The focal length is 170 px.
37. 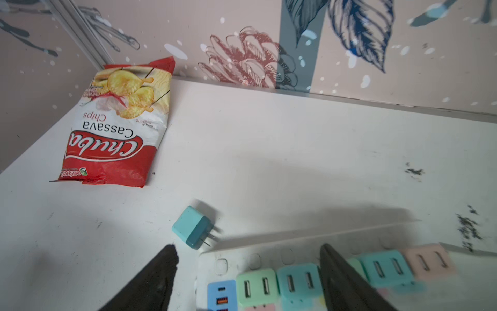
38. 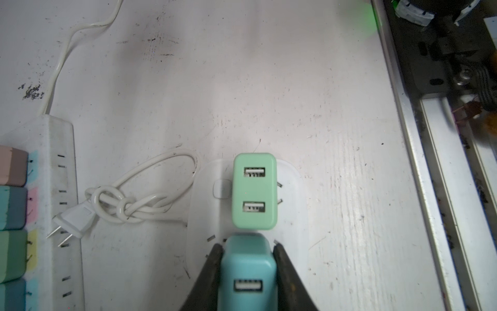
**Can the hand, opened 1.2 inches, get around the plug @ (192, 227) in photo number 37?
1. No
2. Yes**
1.

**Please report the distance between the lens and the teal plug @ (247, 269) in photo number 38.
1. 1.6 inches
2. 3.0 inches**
2.

